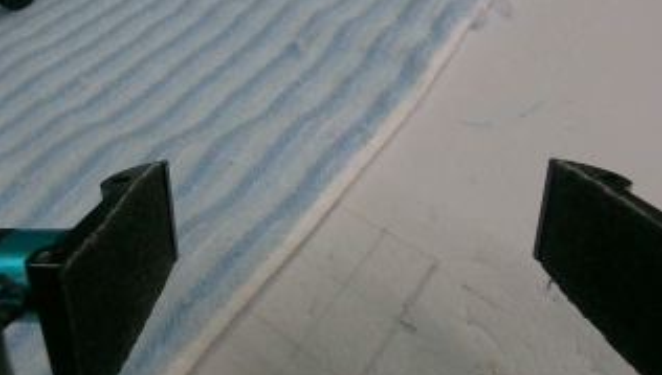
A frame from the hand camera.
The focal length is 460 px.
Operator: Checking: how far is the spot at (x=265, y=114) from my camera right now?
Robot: About 194 mm.
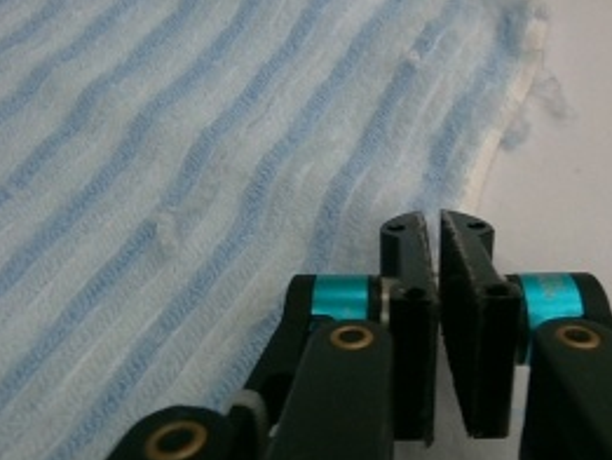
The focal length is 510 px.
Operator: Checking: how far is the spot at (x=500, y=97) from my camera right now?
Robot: About 139 mm.
